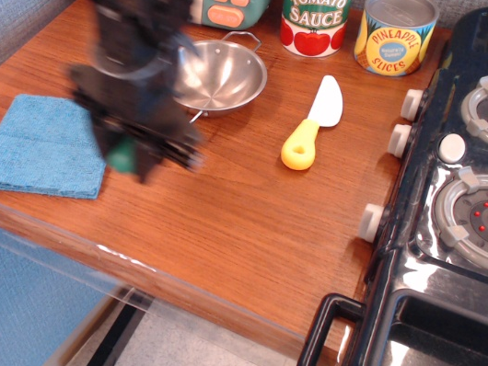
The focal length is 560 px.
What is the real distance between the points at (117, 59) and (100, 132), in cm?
7.7
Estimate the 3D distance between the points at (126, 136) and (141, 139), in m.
0.04
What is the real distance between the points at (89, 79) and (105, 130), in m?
0.03
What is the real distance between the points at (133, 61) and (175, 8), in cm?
3.5
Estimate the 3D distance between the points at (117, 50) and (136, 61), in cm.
1.2
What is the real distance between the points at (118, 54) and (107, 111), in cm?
6.9
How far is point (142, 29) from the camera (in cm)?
27.4
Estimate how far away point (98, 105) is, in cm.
35.5
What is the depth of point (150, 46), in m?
0.29
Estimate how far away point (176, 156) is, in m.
0.34
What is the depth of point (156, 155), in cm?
34.2
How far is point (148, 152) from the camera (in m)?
0.34
